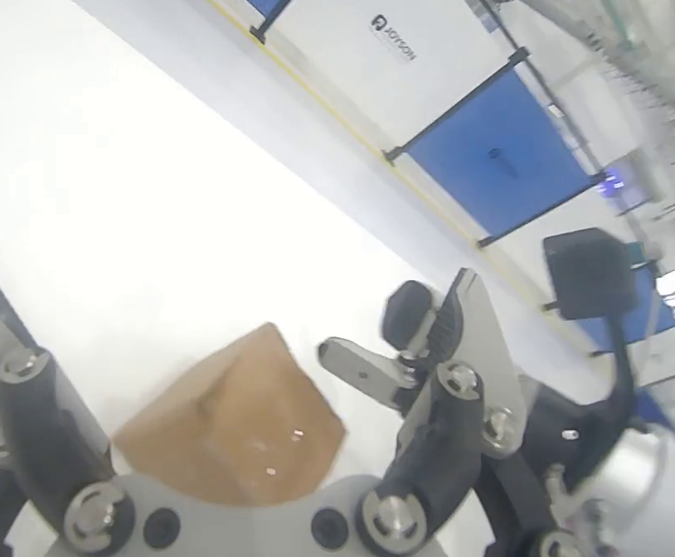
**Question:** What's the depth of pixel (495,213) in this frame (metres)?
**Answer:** 4.012

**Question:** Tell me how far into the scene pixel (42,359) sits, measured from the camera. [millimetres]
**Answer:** 74

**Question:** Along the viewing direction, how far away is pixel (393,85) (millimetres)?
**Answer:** 3059

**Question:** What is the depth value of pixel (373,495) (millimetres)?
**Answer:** 68

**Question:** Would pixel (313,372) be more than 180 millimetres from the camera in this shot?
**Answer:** Yes.

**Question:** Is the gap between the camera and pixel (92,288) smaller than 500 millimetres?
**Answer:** Yes.

